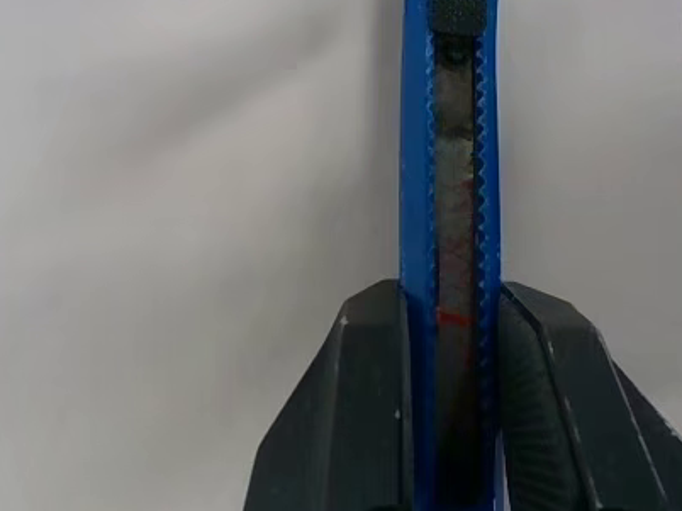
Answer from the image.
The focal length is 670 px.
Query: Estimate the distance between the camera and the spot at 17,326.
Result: 0.112 meters
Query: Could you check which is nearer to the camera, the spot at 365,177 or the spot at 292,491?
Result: the spot at 292,491
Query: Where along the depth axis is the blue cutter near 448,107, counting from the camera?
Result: 0.101 meters
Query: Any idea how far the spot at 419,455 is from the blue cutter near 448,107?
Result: 0.051 meters
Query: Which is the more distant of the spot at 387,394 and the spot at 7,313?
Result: the spot at 7,313
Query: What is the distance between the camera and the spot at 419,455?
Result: 0.088 meters
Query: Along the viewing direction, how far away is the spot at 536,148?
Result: 0.116 meters
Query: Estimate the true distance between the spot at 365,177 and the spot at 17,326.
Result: 0.061 meters
